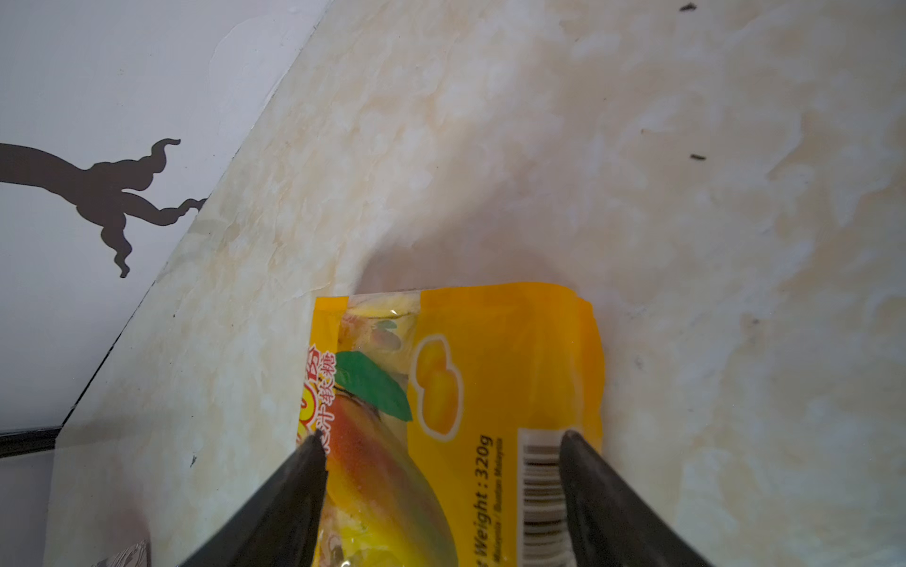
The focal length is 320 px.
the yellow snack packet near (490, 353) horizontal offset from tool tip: right by 1.9 cm
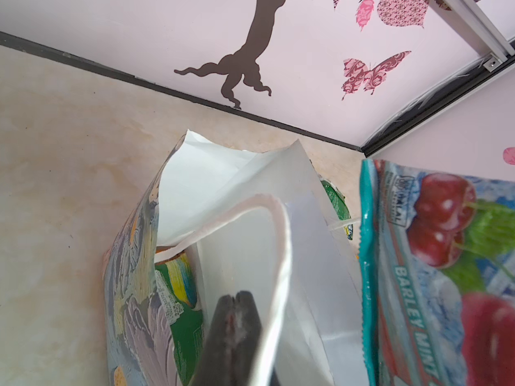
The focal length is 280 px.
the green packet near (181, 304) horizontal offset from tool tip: left by 5.8 cm
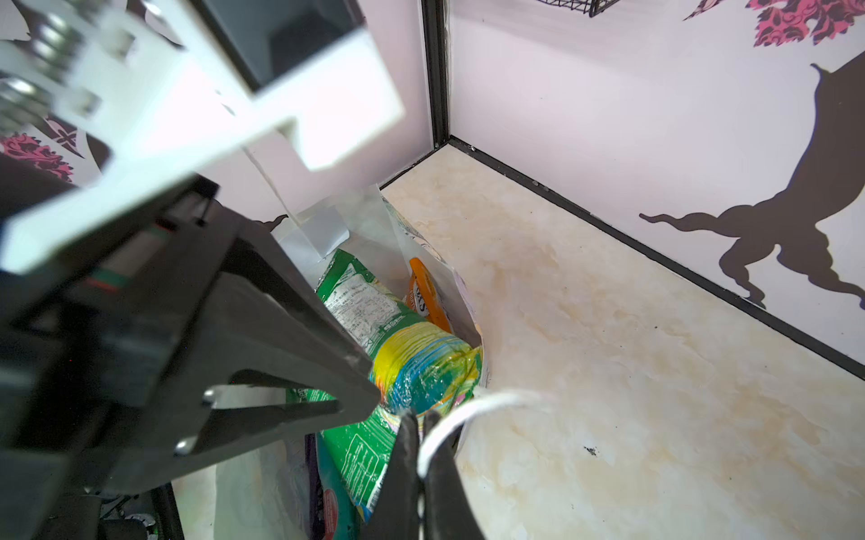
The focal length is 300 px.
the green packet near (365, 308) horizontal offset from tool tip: left by 3.8 cm
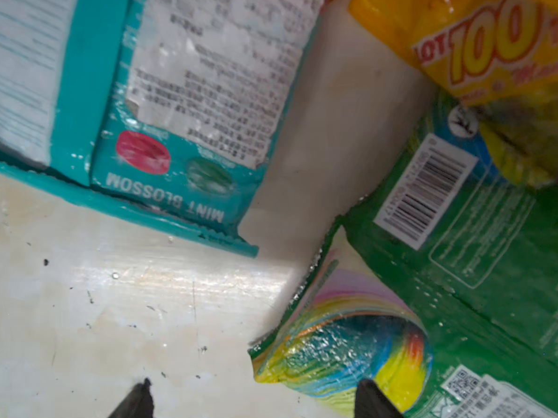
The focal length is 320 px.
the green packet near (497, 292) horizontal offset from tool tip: right by 9.0 cm
